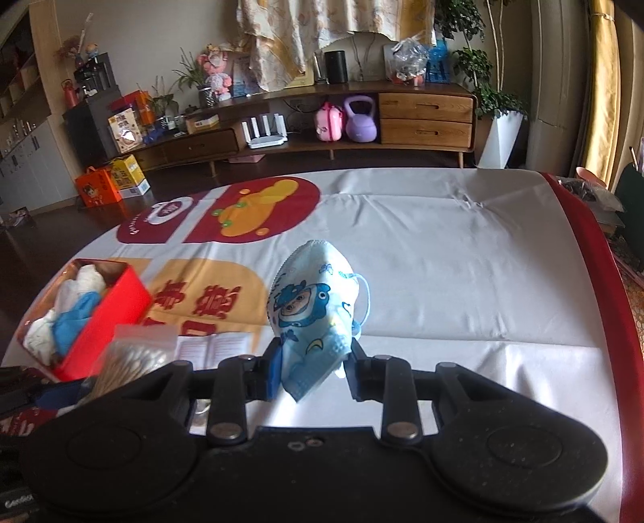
What's the 3D distance the surface at [226, 32] to the surface at [343, 74]? A rough figure will do.
=> 83 cm
Tell me how far it is between the surface at [450, 212] and the surface at [284, 81]. A rough figure will do.
=> 159 cm
How far into the scene is the surface at [343, 74], counting from the camera? A rough figure will do.
=> 147 cm
Which is further into the scene, the surface at [470, 68] or the surface at [172, 40]?
=> the surface at [172, 40]
Give me the direct distance from the surface at [470, 68] to the surface at [172, 40]. A rough figure will do.
=> 193 cm
The surface at [450, 212] is it farther from camera than the surface at [284, 81]? True or false?
=> false
How far away does the surface at [533, 99] sit from the point where this was shot? A rough figure will do.
=> 111 cm
Work out how far the surface at [226, 32] is from the camera's viewpoint. A rough figure will do.
=> 139 cm
